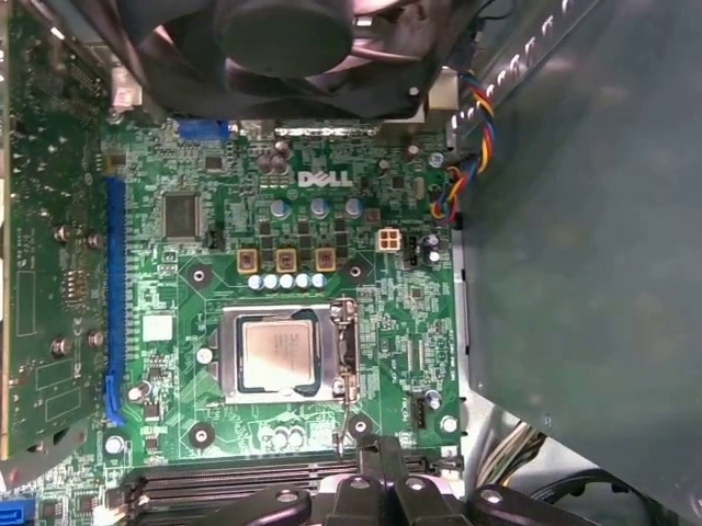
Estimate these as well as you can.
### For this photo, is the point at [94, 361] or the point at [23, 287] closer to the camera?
The point at [23, 287]

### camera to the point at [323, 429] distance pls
About 8.2 inches

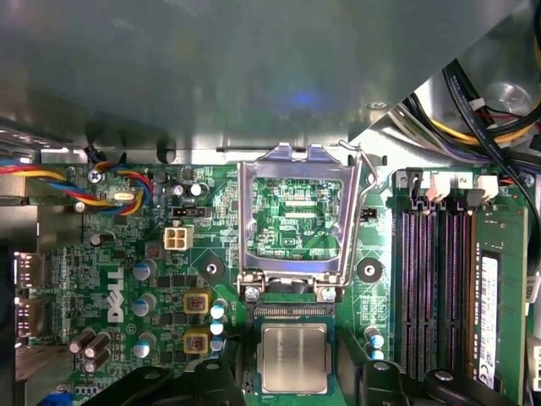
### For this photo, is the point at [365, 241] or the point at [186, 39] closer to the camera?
The point at [186, 39]

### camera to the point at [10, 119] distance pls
About 4.4 inches

